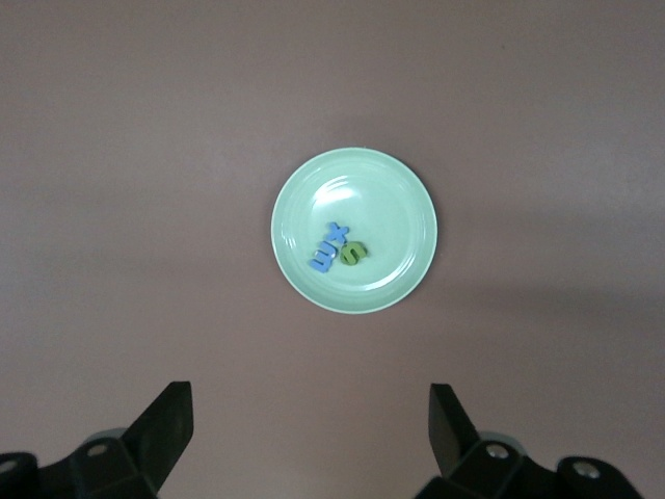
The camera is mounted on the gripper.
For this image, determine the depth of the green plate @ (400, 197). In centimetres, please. 48.3 centimetres
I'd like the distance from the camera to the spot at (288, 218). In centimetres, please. 50.2 centimetres
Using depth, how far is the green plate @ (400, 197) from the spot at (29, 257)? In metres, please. 0.541 metres
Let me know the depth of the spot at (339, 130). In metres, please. 0.490 metres
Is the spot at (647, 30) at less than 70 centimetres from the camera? Yes
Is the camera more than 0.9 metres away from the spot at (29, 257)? No
